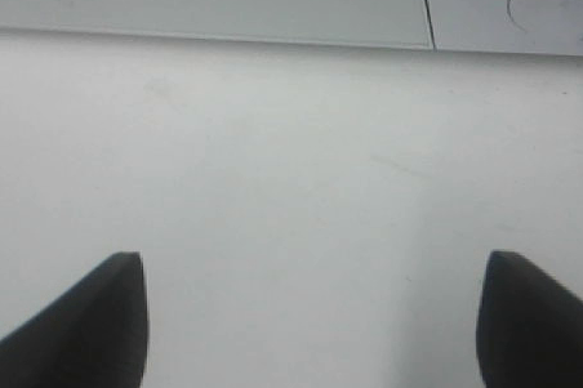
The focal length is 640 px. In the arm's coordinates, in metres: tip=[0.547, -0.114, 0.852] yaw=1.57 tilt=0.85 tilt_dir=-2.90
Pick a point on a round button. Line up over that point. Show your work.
Round button: at (565, 4)
Where the gripper would land: (386, 365)
Offset right in the image: about 0.071 m
Offset up in the image: about 0.110 m
Image right, in the arm's axes = (cos(yaw), sin(yaw)) = (cos(1.57), sin(1.57)) = (0.001, 1.000)
Image up, in the arm's axes = (-sin(yaw), cos(yaw)) = (-1.000, 0.001)
Move = offset right * image right + offset up * image up = 0.071 * (0.001, 1.000) + 0.110 * (-1.000, 0.001) = (-0.110, 0.071) m
New position = tip + move = (0.547, -0.114) + (-0.110, 0.071) = (0.437, -0.043) m
Distance to move = sqrt((-0.110)^2 + 0.071^2) = 0.131 m
Lined up to begin with (within 0.02 m)? 0.131 >= 0.02, so no
